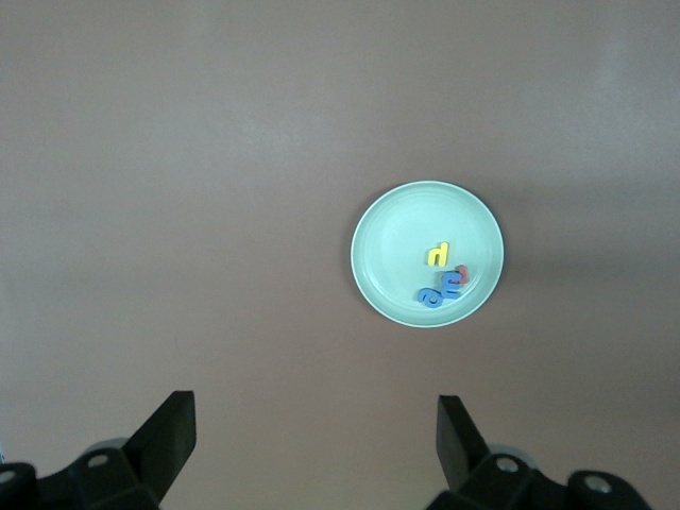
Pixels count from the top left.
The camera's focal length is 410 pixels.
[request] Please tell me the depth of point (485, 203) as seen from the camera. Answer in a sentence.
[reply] Measured from the camera, point (485, 203) is 0.550 metres away.
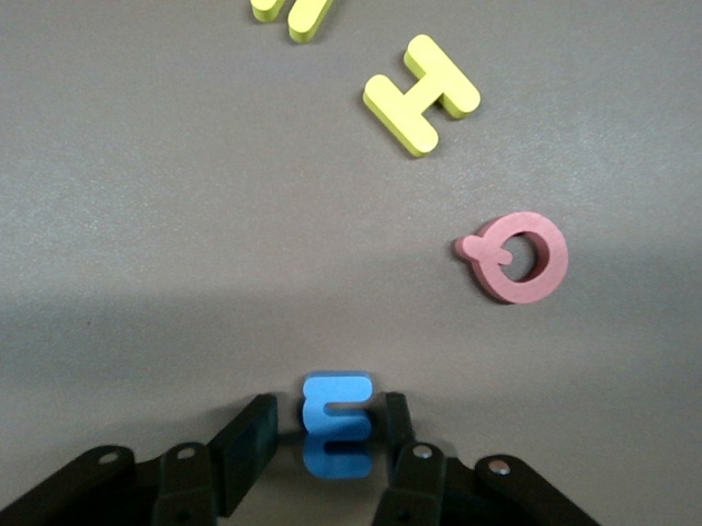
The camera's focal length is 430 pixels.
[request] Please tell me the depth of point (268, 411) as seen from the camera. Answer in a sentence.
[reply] Measured from the camera, point (268, 411) is 0.146 metres away.
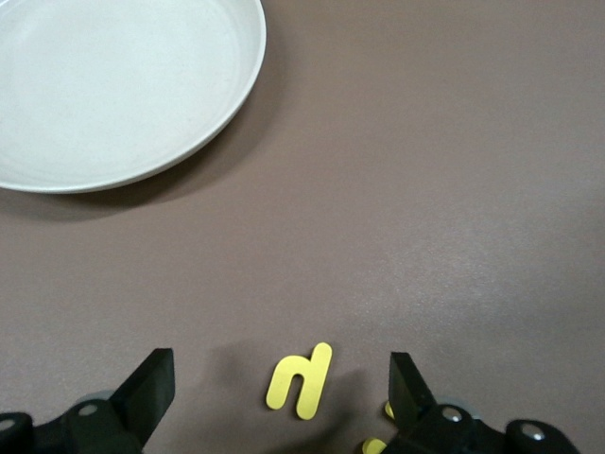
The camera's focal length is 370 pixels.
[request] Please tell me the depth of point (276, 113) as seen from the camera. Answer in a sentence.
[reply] Measured from the camera, point (276, 113) is 0.224 metres away.
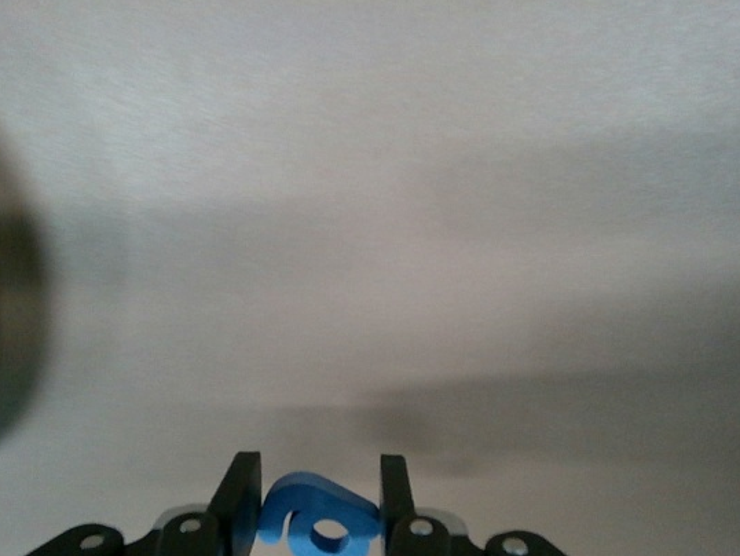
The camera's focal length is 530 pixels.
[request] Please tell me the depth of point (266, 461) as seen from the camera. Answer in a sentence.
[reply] Measured from the camera, point (266, 461) is 0.215 metres away.
